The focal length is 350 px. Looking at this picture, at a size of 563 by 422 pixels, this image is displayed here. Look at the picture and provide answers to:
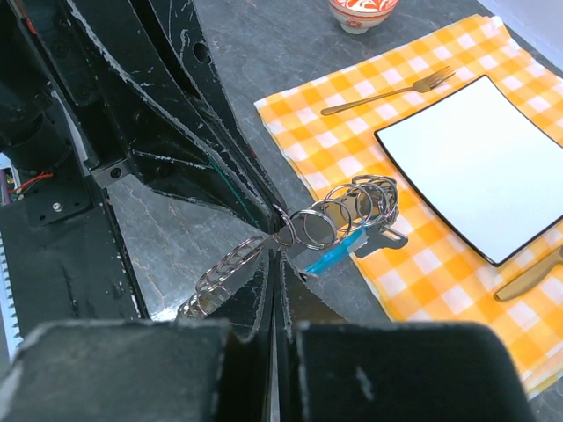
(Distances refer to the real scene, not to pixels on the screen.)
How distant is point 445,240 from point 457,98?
22.1cm

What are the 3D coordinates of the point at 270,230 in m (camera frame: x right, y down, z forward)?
(-0.004, 0.008, 0.150)

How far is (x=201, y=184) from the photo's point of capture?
0.170 meters

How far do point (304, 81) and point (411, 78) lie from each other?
6.39 inches

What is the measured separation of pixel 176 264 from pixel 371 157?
278 millimetres

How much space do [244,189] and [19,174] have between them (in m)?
0.417

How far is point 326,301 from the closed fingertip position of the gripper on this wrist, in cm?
24.3

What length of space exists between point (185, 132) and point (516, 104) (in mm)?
545

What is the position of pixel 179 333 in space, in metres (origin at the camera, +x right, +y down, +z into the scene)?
(-0.010, 0.012, 0.034)

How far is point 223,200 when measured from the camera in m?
0.163

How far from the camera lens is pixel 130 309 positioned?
0.365 meters

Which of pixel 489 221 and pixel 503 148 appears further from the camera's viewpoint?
pixel 503 148

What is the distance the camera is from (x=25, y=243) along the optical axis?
1.282 feet

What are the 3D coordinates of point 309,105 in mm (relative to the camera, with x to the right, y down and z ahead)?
(42, -152, 490)

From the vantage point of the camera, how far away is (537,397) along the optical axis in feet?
1.103

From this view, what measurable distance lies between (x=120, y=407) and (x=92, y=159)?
0.567 feet

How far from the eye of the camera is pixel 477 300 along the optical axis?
373mm

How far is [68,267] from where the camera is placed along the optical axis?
1.246ft

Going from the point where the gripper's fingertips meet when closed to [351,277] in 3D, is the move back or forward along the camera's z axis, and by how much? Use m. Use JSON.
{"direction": "forward", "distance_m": 0.237}

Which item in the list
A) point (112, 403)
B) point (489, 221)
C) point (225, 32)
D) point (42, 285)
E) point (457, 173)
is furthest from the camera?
point (225, 32)

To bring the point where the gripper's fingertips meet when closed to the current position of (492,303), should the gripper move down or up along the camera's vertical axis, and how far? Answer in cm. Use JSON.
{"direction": "down", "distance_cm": 8.0}

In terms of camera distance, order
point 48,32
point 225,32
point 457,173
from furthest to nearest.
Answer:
1. point 225,32
2. point 457,173
3. point 48,32

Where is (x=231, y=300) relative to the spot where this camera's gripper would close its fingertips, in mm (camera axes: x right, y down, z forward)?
(-11, 3, -55)

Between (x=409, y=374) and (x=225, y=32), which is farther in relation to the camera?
(x=225, y=32)

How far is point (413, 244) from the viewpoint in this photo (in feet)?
1.308

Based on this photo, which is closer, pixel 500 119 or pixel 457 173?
pixel 457 173

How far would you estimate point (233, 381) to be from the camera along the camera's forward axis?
0.043 meters
